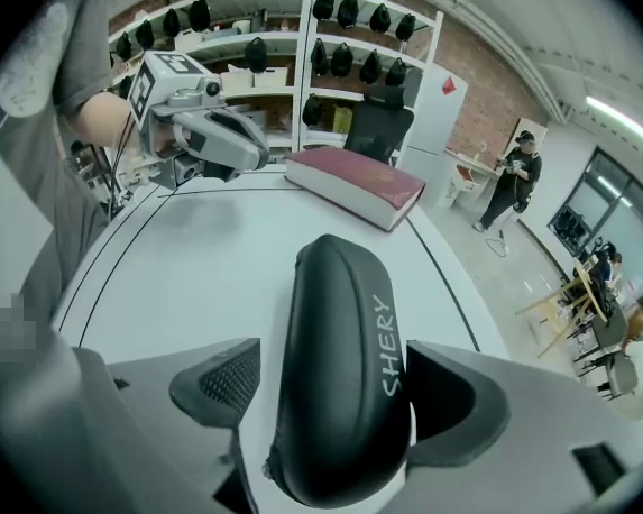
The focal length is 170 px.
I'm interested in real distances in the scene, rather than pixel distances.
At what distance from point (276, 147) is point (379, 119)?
92.9 cm

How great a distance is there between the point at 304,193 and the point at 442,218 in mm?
2302

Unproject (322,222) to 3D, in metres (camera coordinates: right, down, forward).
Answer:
(0.001, -0.047, 0.228)

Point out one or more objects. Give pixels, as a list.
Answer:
- black case (336, 297)

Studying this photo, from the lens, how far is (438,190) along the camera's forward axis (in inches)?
74.94

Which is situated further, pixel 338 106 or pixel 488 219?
pixel 488 219

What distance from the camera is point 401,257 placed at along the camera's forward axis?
0.652ft

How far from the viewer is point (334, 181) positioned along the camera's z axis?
23.1 centimetres

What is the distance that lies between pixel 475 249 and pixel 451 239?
344 mm

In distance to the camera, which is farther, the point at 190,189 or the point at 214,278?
the point at 190,189

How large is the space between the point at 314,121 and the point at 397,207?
1.394m

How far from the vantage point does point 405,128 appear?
35.62 inches

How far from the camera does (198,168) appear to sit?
0.192 metres

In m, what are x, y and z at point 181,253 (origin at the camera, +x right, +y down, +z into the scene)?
(-0.170, -0.005, 0.175)

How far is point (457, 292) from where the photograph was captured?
0.169 m

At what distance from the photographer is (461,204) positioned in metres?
2.110

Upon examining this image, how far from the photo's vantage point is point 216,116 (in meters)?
0.152

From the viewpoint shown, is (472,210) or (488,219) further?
(472,210)
